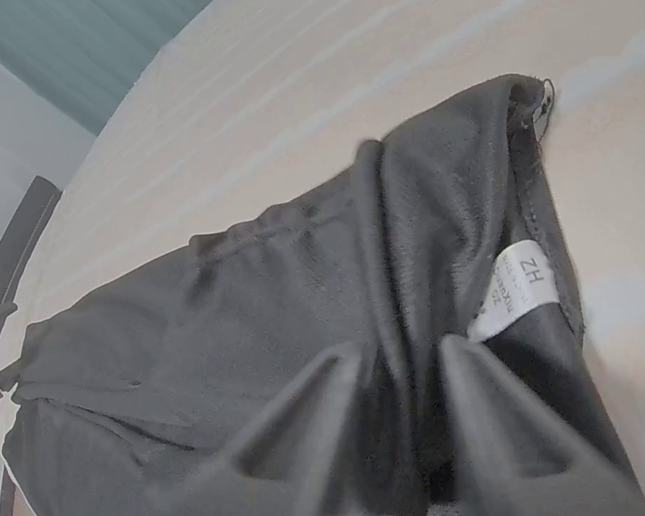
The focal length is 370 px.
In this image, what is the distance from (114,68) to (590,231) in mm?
2450

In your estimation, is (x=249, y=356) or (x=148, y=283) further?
(x=148, y=283)

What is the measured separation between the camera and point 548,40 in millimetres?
118

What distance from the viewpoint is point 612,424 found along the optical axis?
0.245 feet

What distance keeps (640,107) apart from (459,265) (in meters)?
0.082

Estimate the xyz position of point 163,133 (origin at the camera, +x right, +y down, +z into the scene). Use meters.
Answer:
(-0.222, -0.157, 0.473)

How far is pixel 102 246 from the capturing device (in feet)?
1.425

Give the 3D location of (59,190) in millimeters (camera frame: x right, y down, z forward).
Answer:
(-1732, -333, 2179)

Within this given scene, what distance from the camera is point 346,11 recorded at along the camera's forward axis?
0.263 meters

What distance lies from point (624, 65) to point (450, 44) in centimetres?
9.2

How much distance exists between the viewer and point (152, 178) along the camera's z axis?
404 mm

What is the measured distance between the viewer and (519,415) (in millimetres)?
79

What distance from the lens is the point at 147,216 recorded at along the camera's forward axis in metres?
0.355

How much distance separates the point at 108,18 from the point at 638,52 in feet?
7.409

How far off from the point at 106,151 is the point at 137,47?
136.9 cm

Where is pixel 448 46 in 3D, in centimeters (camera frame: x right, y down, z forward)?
(6.4, -10.7, 16.1)

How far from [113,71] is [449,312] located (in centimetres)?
243.5

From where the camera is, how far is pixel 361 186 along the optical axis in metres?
0.143

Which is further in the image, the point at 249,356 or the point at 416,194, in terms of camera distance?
the point at 249,356

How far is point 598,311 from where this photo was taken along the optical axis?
83 millimetres

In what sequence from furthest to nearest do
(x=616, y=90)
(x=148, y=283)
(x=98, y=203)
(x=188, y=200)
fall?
(x=98, y=203), (x=188, y=200), (x=148, y=283), (x=616, y=90)

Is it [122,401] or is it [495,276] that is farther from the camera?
[122,401]

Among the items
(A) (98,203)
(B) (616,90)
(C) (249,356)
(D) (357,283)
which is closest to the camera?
(B) (616,90)
